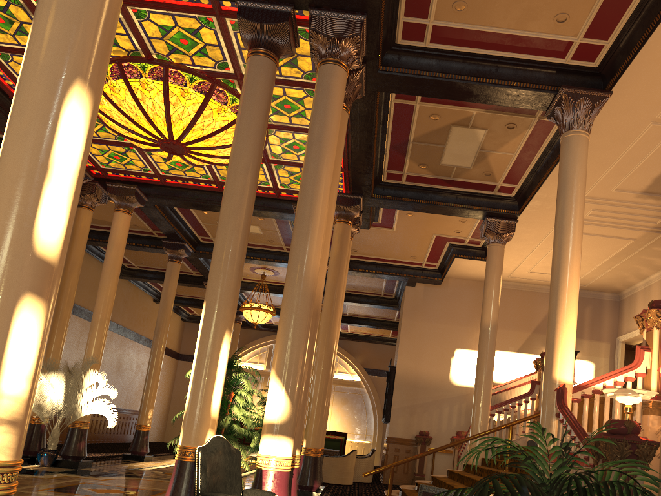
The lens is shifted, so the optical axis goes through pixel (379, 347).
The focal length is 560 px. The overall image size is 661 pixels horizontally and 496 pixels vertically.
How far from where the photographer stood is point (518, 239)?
44.6 feet

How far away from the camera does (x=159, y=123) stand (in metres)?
8.78

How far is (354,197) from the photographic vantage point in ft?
36.3

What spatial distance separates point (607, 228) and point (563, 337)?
6698 millimetres

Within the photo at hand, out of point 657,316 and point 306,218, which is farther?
point 657,316

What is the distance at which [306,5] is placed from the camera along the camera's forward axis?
6321mm

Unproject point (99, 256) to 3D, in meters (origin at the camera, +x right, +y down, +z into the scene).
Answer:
(-8.86, -2.95, 18.00)

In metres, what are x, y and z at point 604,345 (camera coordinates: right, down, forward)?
(6.86, -0.07, 16.76)

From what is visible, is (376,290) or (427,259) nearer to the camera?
(427,259)

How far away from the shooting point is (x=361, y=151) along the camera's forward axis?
370 inches

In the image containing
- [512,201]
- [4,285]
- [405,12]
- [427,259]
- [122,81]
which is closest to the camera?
[4,285]

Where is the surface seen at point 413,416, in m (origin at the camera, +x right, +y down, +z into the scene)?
(1.17, 2.00, 16.49)

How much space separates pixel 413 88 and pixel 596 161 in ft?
12.9

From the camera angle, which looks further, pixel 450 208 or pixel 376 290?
pixel 376 290

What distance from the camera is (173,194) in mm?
12386

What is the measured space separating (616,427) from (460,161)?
6.47m

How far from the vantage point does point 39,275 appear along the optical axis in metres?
2.51

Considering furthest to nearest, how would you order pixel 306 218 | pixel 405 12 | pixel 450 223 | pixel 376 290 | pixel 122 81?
pixel 376 290 > pixel 450 223 > pixel 122 81 > pixel 405 12 > pixel 306 218

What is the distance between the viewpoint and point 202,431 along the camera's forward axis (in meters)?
5.72

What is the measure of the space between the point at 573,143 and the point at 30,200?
6.55m

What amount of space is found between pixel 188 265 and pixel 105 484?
1079cm

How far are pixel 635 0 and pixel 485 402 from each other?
688 centimetres

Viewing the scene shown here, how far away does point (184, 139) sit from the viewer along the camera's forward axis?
29.9ft
